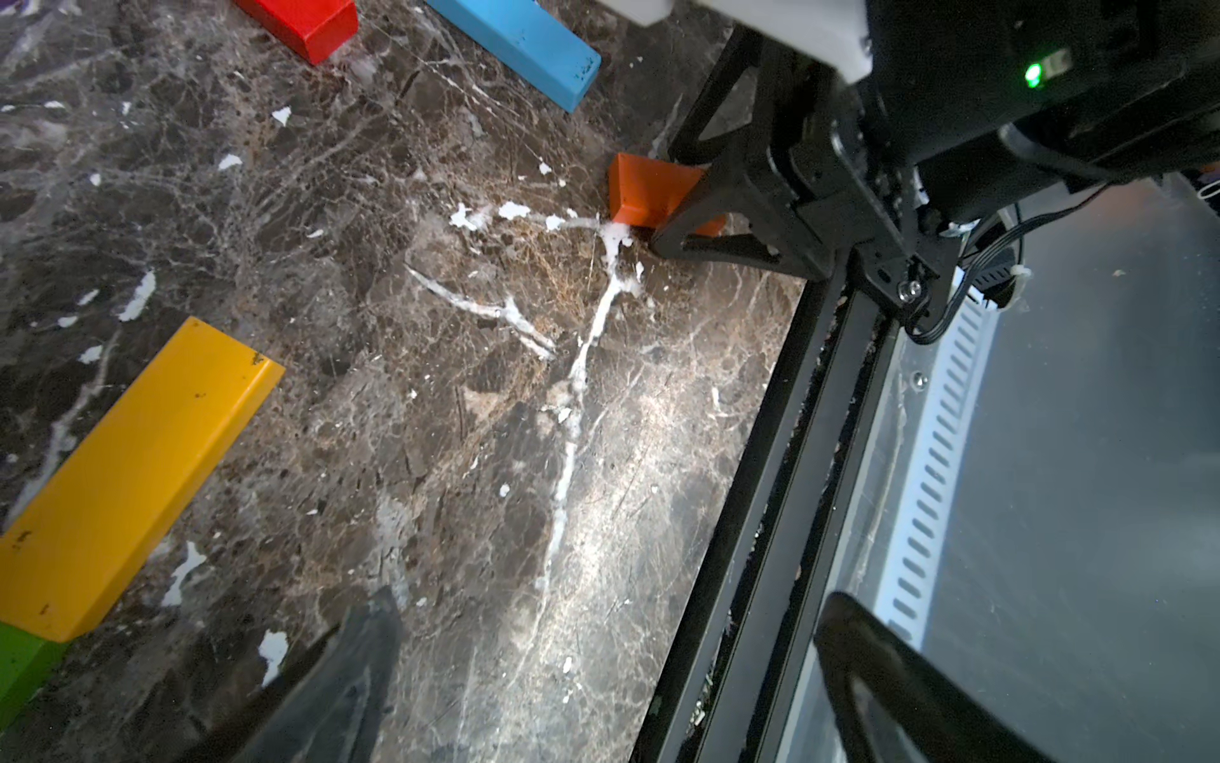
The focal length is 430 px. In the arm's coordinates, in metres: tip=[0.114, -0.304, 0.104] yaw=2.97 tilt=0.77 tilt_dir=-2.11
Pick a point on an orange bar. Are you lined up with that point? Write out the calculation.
Orange bar: pixel (650, 184)
Going straight down, the gripper lands at: (528, 550)
Error right in the image ≈ 0.052 m
Error up in the image ≈ 0.162 m
Image right, in the arm's axes = (cos(yaw), sin(yaw)) = (cos(2.97), sin(2.97)) = (-0.985, 0.171)
Image up, in the arm's axes = (-sin(yaw), cos(yaw)) = (-0.171, -0.985)
Move = error right · image right + error up · image up = 0.052 · (-0.985, 0.171) + 0.162 · (-0.171, -0.985) = (-0.079, -0.151) m
Target = tip + move = (0.114, -0.304) + (-0.079, -0.151) = (0.035, -0.455) m
Distance to move = √((-0.079)² + (-0.151)²) = 0.170 m
Lined up (within 0.02 m)? 0.170 ≥ 0.02, so no
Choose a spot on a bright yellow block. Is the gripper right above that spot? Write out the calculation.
Bright yellow block: pixel (210, 369)
Going straight down, the gripper lands at: (528, 550)
Error right in the image ≈ -0.112 m
Error up in the image ≈ 0.061 m
Image right, in the arm's axes = (cos(yaw), sin(yaw)) = (cos(2.97), sin(2.97)) = (-0.985, 0.171)
Image up, in the arm's axes = (-sin(yaw), cos(yaw)) = (-0.171, -0.985)
Move = error right · image right + error up · image up = -0.112 · (-0.985, 0.171) + 0.061 · (-0.171, -0.985) = (0.100, -0.079) m
Target = tip + move = (0.114, -0.304) + (0.100, -0.079) = (0.214, -0.383) m
Distance to move = √(0.100² + (-0.079)²) = 0.127 m
Lined up (within 0.02 m)? 0.127 ≥ 0.02, so no
